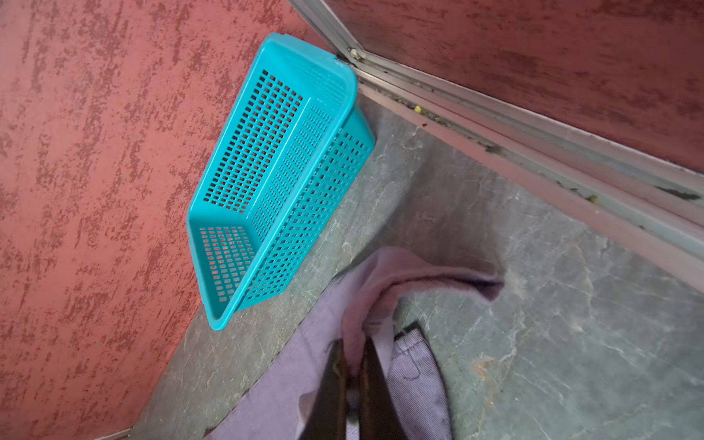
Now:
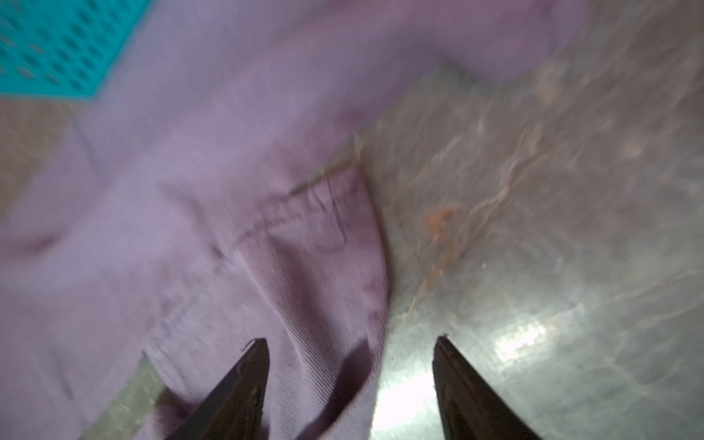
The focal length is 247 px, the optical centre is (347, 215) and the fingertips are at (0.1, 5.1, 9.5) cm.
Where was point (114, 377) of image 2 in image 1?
out of view
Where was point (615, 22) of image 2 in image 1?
[543, 258]
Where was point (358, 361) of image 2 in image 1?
out of view
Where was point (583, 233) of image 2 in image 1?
[567, 377]
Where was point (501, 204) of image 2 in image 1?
[514, 358]
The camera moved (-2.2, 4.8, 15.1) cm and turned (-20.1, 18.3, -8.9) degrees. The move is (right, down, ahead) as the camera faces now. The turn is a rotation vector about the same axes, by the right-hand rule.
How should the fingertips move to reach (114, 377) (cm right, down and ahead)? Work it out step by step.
In image 1: out of view, so can't triangulate
Depth by eye ≈ 21.8 cm
Right of the camera ≈ -20.6 cm
Down from the camera ≈ 13.4 cm
Offset = (right, down, depth) - fingertips = (-20.6, 13.4, 21.8) - (0.1, 5.1, 9.5) = (-20.7, 8.3, 12.3) cm
Between the fingers? no
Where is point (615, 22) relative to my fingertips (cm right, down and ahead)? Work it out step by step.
In image 1: (543, 258)
Lens distortion: small
Without the rotation = (543, 258) rotated by (20.1, -18.3, 8.9) degrees = (435, 190)
Shift in x = 435 - 615 = -180 px
Pixels from centre = 435 - 347 = 88 px
Depth = (focal length × move right - pixels from centre × move ahead) / shift = (247 × (-2.2) - 88 × 15.1) / (-180) = (-543.4 - 1328.8) / (-180) = -1872.2 / (-180) = 10.4 cm
Right of the camera ≈ 11.4 cm
Down from the camera ≈ -7.6 cm
Offset = (right, down, depth) - fingertips = (11.4, -7.6, 10.4) - (0.1, 5.1, 9.5) = (11.3, -12.7, 0.9) cm
Between the fingers? no
